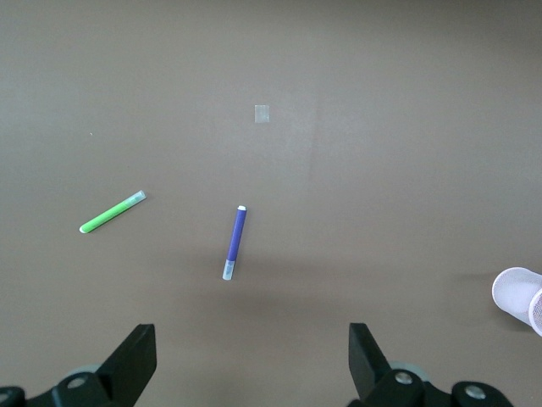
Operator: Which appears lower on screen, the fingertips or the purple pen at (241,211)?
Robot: the fingertips
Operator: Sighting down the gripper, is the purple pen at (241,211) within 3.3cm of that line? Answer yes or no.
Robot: no
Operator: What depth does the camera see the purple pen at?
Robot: approx. 56.7cm
